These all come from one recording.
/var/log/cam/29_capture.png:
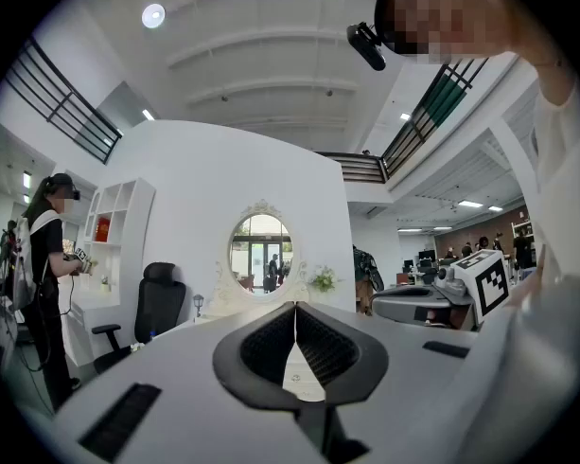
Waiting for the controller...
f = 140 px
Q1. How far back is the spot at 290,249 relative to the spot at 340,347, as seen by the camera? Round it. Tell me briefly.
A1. Around 96 cm deeper.

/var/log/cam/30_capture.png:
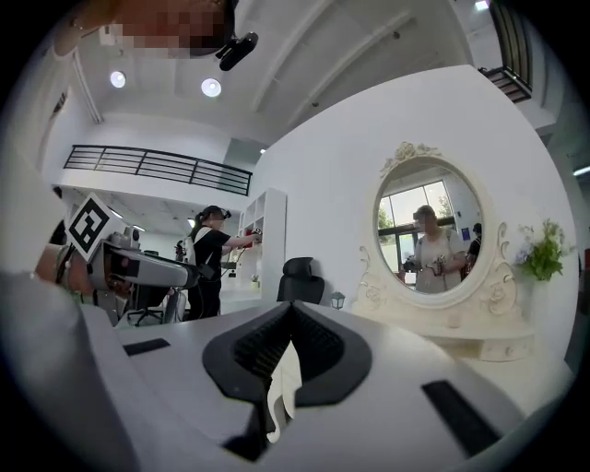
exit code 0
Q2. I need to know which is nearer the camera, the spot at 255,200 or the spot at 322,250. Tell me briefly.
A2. the spot at 322,250

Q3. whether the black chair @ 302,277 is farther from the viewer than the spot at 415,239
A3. Yes.

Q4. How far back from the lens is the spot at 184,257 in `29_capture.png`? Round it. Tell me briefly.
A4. Close to 103 cm.

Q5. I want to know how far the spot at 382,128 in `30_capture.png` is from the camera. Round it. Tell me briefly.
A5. Looks like 65 cm.

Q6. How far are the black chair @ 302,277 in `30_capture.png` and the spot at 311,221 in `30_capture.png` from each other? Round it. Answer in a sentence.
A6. My estimate is 46 cm.

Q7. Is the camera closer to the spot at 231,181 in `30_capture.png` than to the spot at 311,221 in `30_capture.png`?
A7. No.

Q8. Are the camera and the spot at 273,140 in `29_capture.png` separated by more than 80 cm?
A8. Yes.

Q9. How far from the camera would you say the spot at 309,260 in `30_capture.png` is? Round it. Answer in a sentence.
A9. Its depth is about 98 cm.

